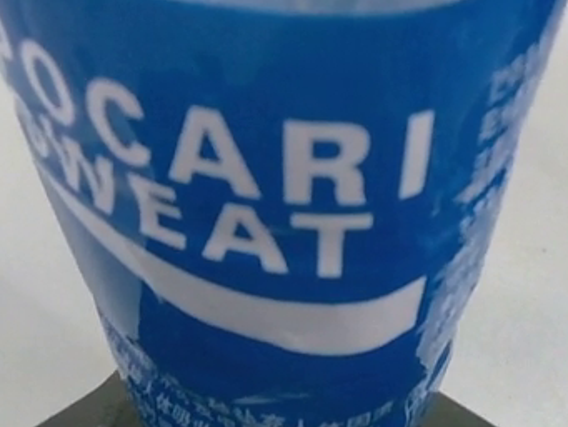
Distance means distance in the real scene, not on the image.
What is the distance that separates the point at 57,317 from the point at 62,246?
3.8cm

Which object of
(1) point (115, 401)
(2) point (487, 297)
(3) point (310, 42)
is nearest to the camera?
(3) point (310, 42)

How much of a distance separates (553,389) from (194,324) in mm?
239

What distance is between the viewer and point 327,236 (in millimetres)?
61

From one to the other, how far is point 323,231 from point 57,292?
11.27 inches

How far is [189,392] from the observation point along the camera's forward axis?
2.90 inches

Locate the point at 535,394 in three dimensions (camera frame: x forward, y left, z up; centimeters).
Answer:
(26.3, -10.4, -7.5)

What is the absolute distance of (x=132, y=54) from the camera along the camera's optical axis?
5.4 centimetres

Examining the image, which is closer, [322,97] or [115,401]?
[322,97]

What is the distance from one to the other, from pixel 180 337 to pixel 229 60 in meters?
0.030

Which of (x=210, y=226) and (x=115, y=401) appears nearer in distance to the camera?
(x=210, y=226)

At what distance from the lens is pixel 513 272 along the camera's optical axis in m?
0.286

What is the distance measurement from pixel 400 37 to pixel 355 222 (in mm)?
17

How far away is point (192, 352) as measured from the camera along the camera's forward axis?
0.226 ft

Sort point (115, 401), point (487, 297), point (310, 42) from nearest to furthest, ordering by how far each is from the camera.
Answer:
point (310, 42), point (115, 401), point (487, 297)

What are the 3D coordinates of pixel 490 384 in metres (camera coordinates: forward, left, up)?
(0.268, -0.087, -0.072)

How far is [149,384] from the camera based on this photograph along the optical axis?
0.078 meters

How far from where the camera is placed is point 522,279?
28.5cm

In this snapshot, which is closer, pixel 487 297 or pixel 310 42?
pixel 310 42

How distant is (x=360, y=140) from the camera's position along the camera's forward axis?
5.8cm

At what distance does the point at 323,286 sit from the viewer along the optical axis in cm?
6.5

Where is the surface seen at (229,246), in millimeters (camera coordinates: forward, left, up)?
(60, 5, -3)
